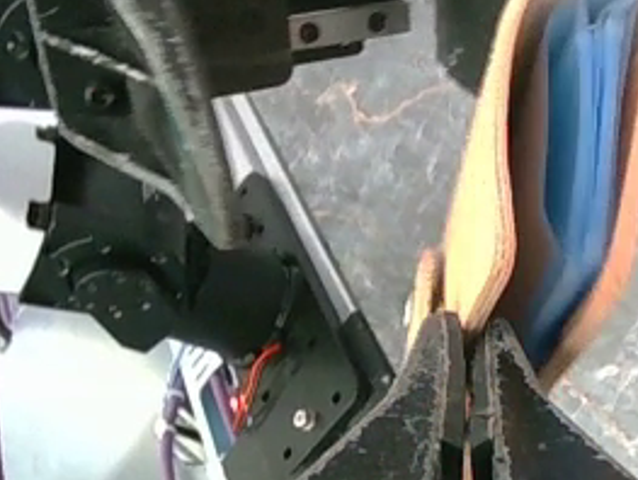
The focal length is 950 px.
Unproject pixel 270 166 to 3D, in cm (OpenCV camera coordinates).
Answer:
(-2.8, -4.7, 60.9)

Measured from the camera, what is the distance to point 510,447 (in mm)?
92

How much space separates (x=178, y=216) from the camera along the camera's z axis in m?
0.465

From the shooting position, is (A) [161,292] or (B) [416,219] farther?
(B) [416,219]

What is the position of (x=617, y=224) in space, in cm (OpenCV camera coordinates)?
(4.2, -0.2, 13.0)

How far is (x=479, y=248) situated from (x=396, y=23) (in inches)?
5.78

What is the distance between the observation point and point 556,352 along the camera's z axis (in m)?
0.137

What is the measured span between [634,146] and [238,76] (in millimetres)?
136

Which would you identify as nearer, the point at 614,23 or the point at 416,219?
the point at 614,23

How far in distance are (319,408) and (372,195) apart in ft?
0.393

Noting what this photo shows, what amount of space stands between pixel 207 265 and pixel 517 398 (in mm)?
389

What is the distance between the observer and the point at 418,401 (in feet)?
0.352

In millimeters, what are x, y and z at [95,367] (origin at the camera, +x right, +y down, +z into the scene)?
(-149, 87, 686)

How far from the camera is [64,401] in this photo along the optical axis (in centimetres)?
70.3

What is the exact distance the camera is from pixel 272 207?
576 millimetres

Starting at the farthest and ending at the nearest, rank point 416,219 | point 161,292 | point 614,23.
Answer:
point 416,219, point 161,292, point 614,23

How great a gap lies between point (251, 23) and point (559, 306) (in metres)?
0.141

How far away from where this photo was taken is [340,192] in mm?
544

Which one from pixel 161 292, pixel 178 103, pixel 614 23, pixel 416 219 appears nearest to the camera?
pixel 614 23

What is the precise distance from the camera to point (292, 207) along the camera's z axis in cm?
57.4

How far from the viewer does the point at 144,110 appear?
21.7cm

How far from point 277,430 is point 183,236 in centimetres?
11.3
